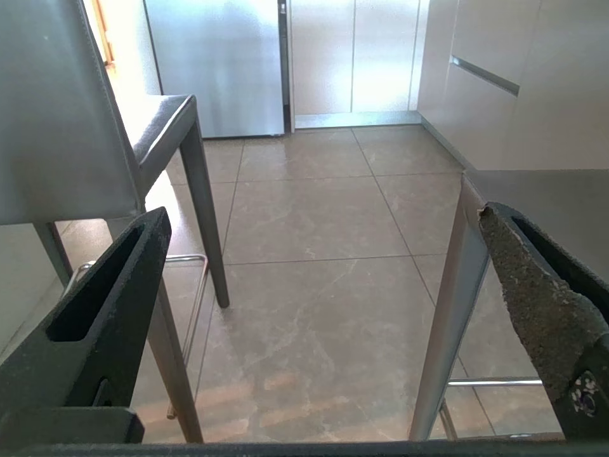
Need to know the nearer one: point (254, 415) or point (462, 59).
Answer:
point (254, 415)
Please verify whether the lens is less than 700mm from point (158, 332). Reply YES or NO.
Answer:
YES
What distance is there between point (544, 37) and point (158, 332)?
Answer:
1219mm
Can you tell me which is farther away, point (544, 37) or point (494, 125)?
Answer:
point (494, 125)
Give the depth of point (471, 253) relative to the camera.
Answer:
492mm
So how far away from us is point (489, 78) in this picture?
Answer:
1441mm
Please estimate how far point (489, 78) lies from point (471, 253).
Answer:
1189mm
